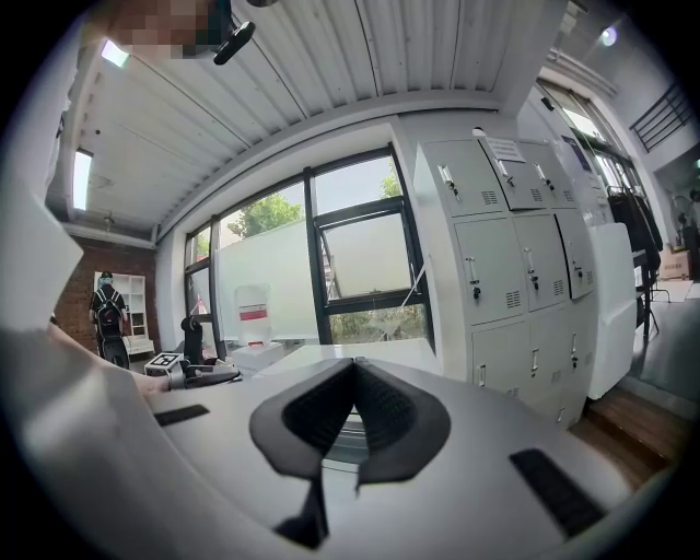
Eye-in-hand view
how far apart pixel (216, 352) and pixel (286, 148)
A. 161 cm
B. 289 cm
=> B
What's the distance to pixel (347, 280) from the camera position?
A. 166 cm
B. 97 cm
=> A
Figure out whether pixel (216, 352) or pixel (387, 294) is nearer the camera.
A. pixel (216, 352)
B. pixel (387, 294)
=> B
So how far away from us is pixel (286, 148) in this picture?
A. 142 cm
B. 804 cm
C. 254 cm
D. 452 cm
=> A
Let me know the depth of pixel (293, 175).
A. 294 cm
B. 104 cm
C. 175 cm
=> C
What's the front-to-back distance from pixel (457, 177) to pixel (342, 291), relative to the camera?
A. 107 cm
B. 54 cm
=> A
